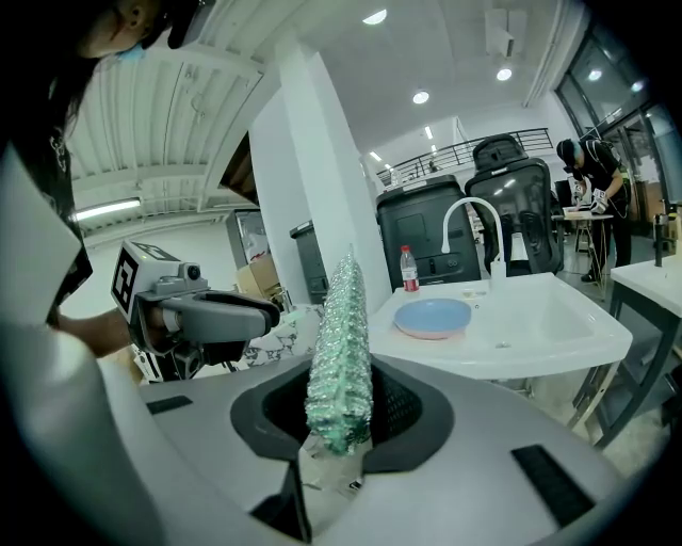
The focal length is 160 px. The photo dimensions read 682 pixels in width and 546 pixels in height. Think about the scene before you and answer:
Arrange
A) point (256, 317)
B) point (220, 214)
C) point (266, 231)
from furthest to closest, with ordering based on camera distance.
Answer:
1. point (220, 214)
2. point (266, 231)
3. point (256, 317)

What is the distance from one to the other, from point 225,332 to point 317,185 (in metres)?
0.703

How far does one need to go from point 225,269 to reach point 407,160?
21.404 feet

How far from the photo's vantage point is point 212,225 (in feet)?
10.224

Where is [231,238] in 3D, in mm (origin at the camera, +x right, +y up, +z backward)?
(-1656, 515, -2086)

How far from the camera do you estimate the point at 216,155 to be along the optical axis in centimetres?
142.9

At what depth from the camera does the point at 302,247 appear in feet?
4.189

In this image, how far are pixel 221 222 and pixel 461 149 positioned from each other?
777.9cm

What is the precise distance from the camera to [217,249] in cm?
320.8

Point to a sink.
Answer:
(501, 357)

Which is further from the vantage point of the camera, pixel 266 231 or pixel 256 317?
pixel 266 231

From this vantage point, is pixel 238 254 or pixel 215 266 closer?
pixel 238 254

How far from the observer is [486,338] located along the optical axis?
1.039ft

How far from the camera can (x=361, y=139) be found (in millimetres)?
4725

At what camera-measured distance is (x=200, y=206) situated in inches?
90.42

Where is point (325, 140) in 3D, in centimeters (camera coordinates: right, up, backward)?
(-7.5, 56.4, -56.7)

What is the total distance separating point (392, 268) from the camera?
99.6cm

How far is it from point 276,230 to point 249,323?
1.378 metres
